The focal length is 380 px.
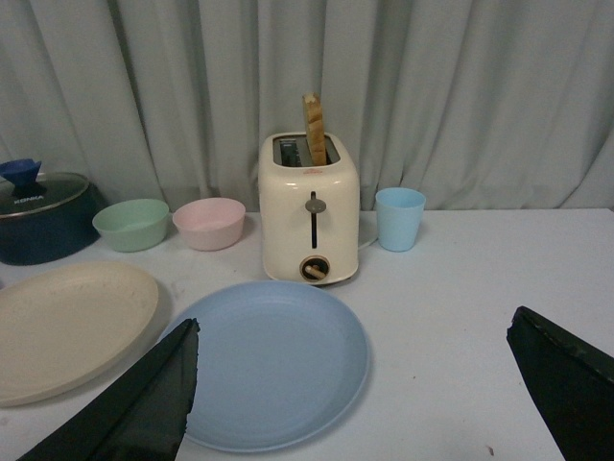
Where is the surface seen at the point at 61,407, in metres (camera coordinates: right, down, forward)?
(-0.245, 0.172, 0.377)

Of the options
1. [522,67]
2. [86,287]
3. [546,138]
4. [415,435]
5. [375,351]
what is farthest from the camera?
[546,138]

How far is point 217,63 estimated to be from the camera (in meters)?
0.568

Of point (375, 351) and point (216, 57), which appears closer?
point (375, 351)

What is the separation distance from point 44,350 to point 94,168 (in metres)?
0.352

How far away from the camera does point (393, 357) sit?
0.429 meters

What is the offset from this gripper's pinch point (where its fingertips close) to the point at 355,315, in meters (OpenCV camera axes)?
(0.049, 0.072, 0.349)

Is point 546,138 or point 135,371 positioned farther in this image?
point 546,138

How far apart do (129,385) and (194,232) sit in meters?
0.546

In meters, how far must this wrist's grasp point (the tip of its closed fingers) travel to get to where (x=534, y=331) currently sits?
0.047

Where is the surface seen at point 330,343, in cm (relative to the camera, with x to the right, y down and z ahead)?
(2.7, 12.4, 43.9)

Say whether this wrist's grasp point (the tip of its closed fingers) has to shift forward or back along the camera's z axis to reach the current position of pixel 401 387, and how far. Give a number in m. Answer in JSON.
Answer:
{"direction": "forward", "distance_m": 0.293}

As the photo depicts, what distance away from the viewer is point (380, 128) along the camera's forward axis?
0.634 meters

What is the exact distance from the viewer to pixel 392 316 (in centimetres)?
48.7

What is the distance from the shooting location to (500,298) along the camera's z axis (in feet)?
1.694

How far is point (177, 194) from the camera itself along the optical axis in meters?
0.711

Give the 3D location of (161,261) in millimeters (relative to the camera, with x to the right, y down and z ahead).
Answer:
(-229, 42, 599)

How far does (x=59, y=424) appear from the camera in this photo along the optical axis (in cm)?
36.2

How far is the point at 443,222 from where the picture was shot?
697mm

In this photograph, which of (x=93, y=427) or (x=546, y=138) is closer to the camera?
(x=93, y=427)

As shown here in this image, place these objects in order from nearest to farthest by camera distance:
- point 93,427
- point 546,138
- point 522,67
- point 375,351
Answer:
point 93,427
point 375,351
point 522,67
point 546,138

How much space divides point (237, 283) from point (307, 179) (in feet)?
0.634

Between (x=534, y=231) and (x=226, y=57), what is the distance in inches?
23.08

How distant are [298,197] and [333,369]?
0.653 feet

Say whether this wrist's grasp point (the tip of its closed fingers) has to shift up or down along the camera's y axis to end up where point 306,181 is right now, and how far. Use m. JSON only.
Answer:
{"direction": "up", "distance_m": 0.088}

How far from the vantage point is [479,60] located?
57.8cm

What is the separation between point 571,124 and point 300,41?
1.545 ft
